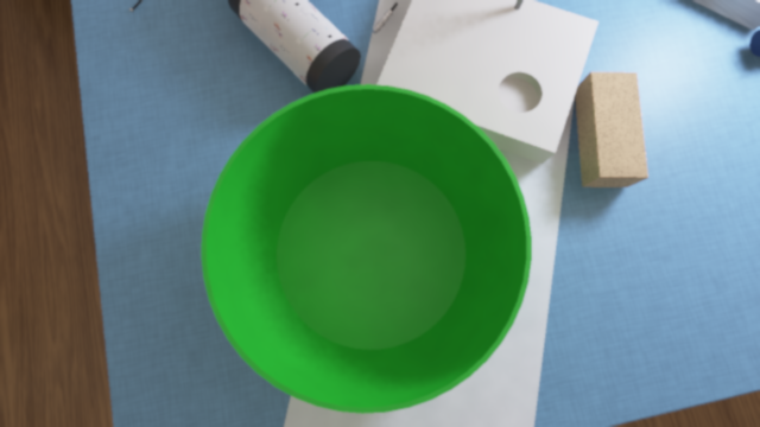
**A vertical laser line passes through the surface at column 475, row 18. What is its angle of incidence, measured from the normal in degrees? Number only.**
0

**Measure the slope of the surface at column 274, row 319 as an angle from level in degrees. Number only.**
69

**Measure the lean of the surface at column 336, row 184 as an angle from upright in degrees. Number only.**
90

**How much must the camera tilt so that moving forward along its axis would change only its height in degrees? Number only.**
11

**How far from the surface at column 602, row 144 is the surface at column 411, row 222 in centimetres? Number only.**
21

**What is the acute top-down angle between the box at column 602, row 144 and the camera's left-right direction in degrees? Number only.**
89

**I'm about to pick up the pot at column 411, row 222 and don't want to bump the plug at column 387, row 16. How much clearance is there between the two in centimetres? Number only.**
14

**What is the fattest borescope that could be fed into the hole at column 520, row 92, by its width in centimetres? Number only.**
5

